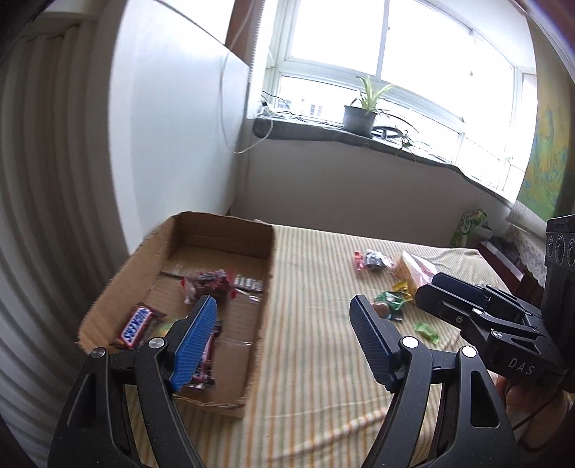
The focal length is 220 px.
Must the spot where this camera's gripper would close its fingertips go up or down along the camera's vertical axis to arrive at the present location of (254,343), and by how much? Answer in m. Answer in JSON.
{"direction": "down", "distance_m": 0.076}

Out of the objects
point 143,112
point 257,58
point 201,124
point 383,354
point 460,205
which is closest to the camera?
point 383,354

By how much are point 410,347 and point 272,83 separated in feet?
5.081

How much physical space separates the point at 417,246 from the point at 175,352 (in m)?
0.544

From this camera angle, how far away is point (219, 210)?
0.649 meters

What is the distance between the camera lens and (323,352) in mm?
225

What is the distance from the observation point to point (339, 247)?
41.4cm

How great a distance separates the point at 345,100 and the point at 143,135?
4.821ft

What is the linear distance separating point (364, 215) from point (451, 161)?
4.423 feet

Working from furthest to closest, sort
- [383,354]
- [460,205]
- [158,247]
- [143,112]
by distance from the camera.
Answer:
[460,205] → [158,247] → [143,112] → [383,354]

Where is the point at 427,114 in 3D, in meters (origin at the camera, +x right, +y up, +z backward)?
(1.089, 0.950, -1.216)

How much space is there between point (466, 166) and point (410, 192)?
52.05 inches

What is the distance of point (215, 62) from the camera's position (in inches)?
13.11

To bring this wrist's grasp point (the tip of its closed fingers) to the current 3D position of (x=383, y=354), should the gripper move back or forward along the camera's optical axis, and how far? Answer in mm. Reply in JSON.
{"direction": "back", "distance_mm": 63}

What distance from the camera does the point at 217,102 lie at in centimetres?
42.3

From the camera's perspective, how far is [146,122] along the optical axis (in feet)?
0.661

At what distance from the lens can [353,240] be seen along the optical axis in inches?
17.55

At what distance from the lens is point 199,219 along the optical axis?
1.071ft

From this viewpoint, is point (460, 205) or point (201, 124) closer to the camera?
point (201, 124)

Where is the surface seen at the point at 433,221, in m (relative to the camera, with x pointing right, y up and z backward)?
(0.711, 0.088, -0.871)

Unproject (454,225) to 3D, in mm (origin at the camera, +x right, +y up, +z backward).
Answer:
(871, 72, -881)

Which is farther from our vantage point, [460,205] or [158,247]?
[460,205]

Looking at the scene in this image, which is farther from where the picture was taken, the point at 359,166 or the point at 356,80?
the point at 356,80

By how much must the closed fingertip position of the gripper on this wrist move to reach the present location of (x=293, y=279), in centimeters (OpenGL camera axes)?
(1.5, -2.4, -19.6)

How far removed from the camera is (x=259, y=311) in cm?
25.8

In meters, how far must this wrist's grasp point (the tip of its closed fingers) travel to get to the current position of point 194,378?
0.127

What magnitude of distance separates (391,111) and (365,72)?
340 millimetres
